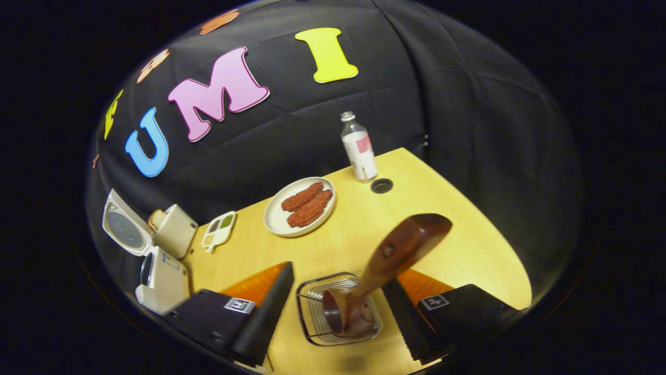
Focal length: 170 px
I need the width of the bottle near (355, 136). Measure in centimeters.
5.6cm

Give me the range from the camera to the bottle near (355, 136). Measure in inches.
13.1in

